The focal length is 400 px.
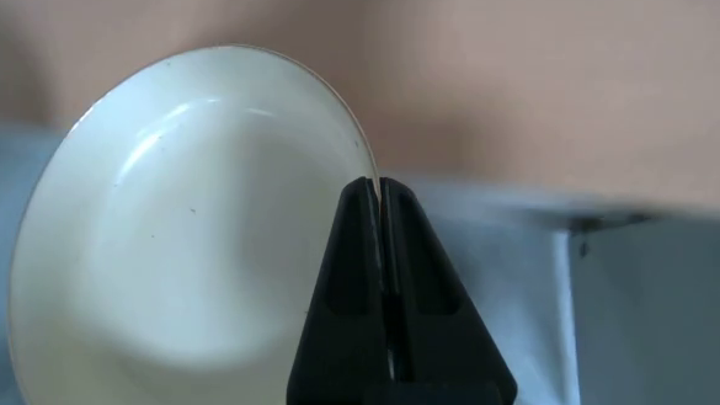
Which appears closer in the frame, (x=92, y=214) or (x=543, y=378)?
(x=92, y=214)

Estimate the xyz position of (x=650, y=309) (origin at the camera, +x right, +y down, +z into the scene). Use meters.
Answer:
(0.319, 0.118, 0.454)

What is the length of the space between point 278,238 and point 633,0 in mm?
210

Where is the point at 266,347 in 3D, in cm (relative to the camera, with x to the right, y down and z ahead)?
(-3.9, 6.1, 16.7)

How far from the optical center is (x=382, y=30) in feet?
0.74

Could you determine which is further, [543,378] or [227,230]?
[543,378]

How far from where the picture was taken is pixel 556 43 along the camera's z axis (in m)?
0.21

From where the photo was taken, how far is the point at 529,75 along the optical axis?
21.2cm

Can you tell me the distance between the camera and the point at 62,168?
0.560 feet

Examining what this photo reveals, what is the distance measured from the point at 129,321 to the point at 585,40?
25.6 cm

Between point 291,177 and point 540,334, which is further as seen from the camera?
point 540,334

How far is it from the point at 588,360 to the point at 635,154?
24.05 inches

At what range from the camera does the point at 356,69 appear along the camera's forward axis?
0.23m

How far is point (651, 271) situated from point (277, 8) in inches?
18.42

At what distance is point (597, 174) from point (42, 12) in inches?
15.95

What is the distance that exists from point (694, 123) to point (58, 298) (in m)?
0.29

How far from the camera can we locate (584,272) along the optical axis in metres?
0.71

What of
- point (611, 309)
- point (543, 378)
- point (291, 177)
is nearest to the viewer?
point (291, 177)

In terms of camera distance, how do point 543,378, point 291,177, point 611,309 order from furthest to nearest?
point 543,378
point 611,309
point 291,177

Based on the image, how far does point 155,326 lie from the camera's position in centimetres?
17.4

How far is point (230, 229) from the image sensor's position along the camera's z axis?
0.580ft

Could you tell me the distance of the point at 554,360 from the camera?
869 millimetres

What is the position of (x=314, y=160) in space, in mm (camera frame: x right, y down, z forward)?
(-19, -17, 167)
